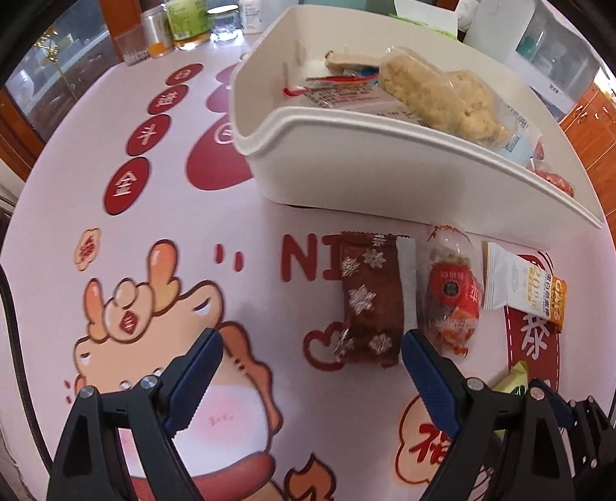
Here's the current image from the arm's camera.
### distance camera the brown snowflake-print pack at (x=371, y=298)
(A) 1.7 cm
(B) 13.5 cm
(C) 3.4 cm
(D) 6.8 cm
B

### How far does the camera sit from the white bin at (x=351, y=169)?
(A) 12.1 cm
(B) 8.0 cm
A

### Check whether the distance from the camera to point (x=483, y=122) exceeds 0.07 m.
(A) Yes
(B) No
A

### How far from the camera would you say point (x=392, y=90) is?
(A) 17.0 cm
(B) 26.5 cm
A

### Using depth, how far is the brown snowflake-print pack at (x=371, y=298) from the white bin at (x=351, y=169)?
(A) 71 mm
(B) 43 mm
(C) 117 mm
A

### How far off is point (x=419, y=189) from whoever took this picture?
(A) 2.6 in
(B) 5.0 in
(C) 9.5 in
B

